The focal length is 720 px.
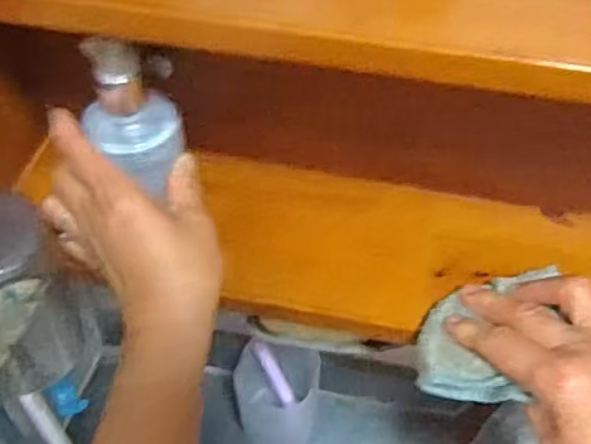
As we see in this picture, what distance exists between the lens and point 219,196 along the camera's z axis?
0.467 m

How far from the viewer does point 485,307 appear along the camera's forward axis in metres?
0.395

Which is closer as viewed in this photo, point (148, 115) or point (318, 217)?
point (148, 115)

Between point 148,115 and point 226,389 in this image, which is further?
point 226,389

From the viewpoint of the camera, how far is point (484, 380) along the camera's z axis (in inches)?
14.75

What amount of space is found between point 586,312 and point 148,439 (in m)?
0.229

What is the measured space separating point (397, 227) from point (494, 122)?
0.104 m

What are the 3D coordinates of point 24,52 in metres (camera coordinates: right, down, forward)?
(-0.168, -0.105, 0.450)

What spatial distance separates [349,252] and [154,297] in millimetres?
142

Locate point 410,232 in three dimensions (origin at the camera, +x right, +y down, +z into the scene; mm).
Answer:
(74, 7, 461)

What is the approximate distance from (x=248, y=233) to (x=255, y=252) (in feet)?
0.049

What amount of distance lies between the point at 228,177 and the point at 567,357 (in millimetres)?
243

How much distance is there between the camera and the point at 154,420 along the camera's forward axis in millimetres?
337

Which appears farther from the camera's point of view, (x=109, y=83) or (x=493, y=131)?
(x=493, y=131)

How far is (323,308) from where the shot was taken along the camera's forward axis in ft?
1.400

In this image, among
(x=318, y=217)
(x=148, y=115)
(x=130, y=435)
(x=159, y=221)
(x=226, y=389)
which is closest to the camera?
(x=130, y=435)

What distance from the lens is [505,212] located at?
18.39 inches

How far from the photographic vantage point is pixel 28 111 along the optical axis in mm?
462

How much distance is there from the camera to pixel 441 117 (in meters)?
0.502

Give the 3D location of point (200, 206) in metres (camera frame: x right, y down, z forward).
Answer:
(-0.052, -0.009, 0.398)

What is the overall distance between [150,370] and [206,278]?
55mm

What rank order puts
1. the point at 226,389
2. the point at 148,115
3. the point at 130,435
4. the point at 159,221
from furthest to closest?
the point at 226,389 → the point at 148,115 → the point at 159,221 → the point at 130,435

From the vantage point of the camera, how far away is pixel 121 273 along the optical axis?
367 mm
